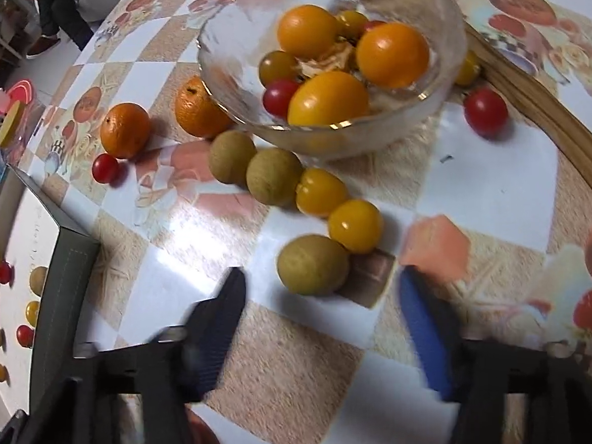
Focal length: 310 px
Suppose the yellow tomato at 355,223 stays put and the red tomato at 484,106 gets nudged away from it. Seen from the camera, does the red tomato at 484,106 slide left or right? right
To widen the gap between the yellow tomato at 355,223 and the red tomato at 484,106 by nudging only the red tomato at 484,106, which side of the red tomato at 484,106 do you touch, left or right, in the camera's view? left
